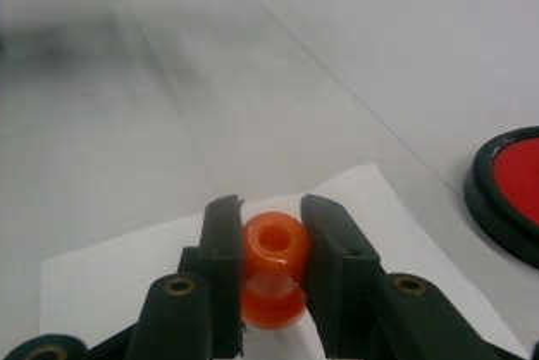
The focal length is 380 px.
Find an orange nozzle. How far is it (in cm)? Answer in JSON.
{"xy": [276, 240], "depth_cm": 8.9}
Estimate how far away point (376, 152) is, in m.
0.178
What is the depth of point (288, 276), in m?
0.088
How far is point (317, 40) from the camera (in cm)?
24.5
